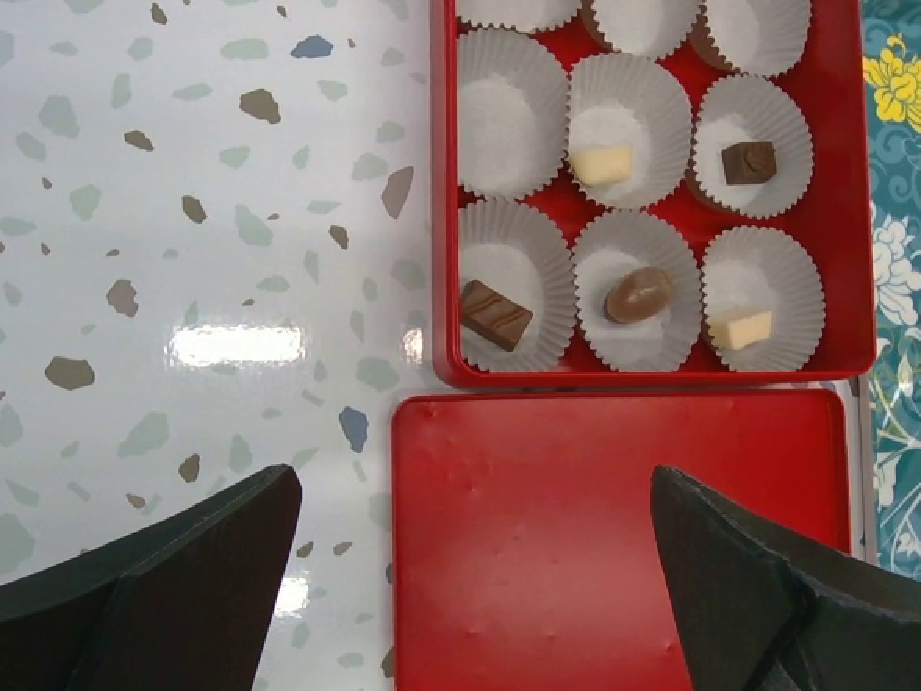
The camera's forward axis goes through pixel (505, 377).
Prompt: In cm, what are the coordinates of the red lid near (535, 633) in a camera-aligned frame (x right, y down, z forward) whose origin is the gripper's fingertip point?
Response: (2.3, 10.3, 15.4)

Prompt: Provide the 3D position vector of the brown bar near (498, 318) in the camera's frame, axes x right, y down, z forward, in cm.
Response: (-0.4, -2.8, 28.7)

